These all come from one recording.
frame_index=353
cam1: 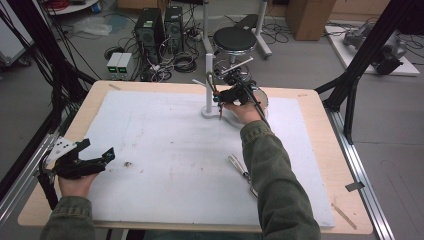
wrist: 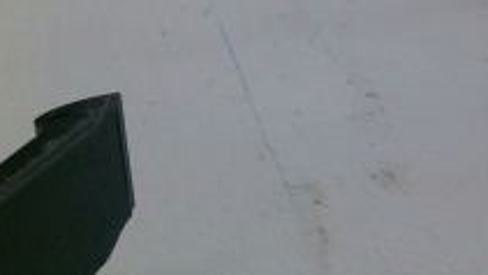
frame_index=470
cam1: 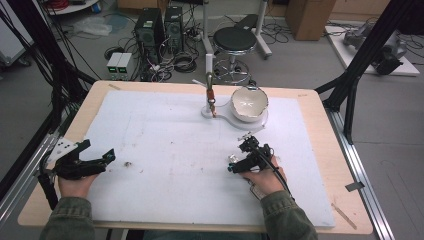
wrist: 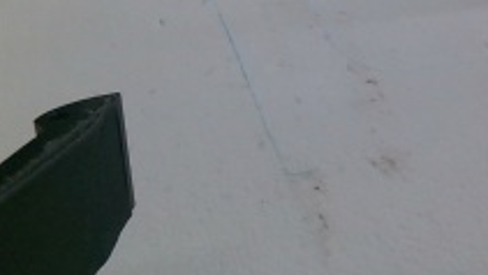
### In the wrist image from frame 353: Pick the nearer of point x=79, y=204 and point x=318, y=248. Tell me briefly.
Closer: point x=79, y=204

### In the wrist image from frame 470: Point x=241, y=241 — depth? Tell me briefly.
It's 0.183 m away.

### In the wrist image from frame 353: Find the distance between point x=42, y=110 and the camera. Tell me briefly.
Roughly 0.235 m.

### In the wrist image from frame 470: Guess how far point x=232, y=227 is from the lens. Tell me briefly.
0.187 m or so.

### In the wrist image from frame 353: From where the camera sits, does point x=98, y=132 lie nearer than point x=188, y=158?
yes

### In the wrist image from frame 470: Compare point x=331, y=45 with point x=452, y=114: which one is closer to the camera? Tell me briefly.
The closer one is point x=452, y=114.

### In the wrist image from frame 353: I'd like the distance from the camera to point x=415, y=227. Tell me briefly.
0.190 m.

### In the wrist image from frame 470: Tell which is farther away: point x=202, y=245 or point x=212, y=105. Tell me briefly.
Point x=212, y=105, I'd say.

